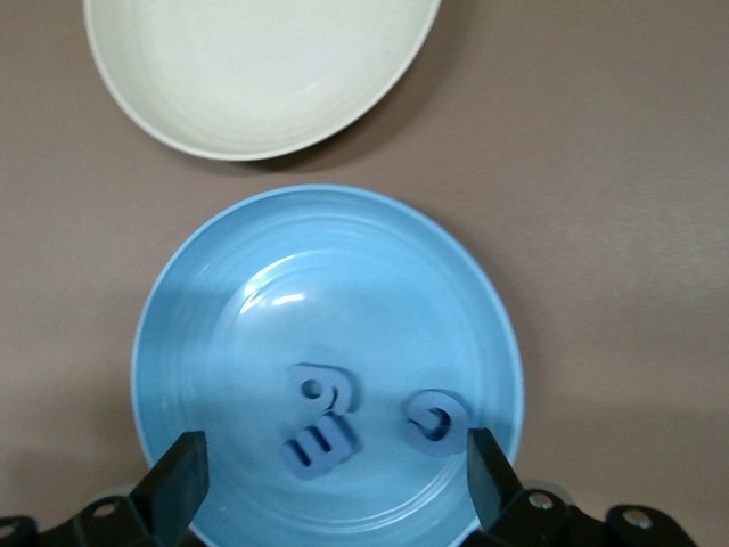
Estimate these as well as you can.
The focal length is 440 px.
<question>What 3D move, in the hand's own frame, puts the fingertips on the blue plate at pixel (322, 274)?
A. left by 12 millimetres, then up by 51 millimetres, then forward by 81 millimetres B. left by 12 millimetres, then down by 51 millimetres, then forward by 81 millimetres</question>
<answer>A.</answer>
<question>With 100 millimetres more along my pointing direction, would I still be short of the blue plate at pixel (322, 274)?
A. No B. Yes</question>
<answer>A.</answer>
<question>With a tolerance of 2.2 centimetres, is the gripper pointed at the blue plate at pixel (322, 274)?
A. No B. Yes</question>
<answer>A.</answer>
